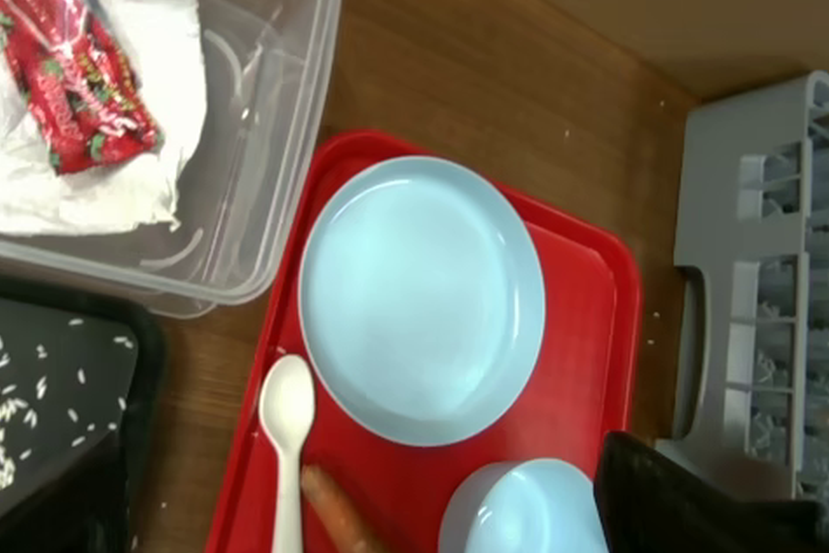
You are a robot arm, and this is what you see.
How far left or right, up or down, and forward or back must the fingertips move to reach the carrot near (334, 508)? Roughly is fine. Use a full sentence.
Measured from the fingertips in the gripper frame, the carrot near (334, 508) lies 2 centimeters to the left, 20 centimeters down and 16 centimeters forward.
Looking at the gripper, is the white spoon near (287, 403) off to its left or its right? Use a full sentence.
To line up with the white spoon near (287, 403), the gripper must shift left.
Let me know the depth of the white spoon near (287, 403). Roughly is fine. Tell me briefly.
The white spoon near (287, 403) sits 33 centimeters from the camera.
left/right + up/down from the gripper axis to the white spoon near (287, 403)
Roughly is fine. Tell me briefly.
Move 5 centimeters to the left and 15 centimeters down.
